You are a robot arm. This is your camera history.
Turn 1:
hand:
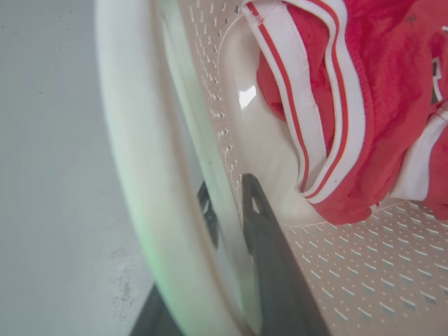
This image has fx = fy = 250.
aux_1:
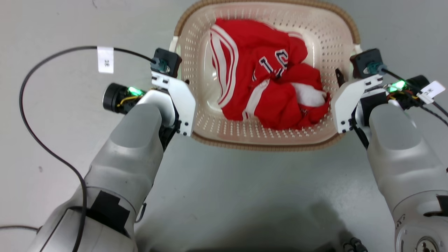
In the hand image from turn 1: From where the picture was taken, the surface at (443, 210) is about 0.185 m away.
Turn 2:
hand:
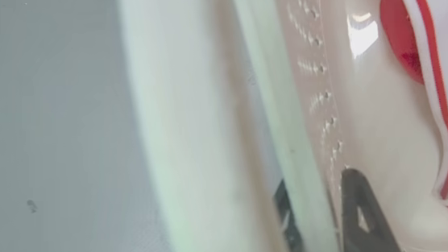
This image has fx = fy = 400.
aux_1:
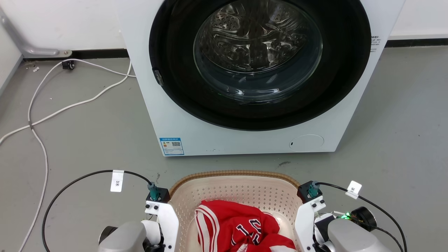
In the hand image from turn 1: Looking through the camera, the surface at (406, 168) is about 0.186 m away.
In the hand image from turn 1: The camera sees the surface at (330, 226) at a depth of 0.230 m.
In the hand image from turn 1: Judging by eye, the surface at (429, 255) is 0.168 m from the camera.
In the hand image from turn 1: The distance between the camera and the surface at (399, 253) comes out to 0.181 m.
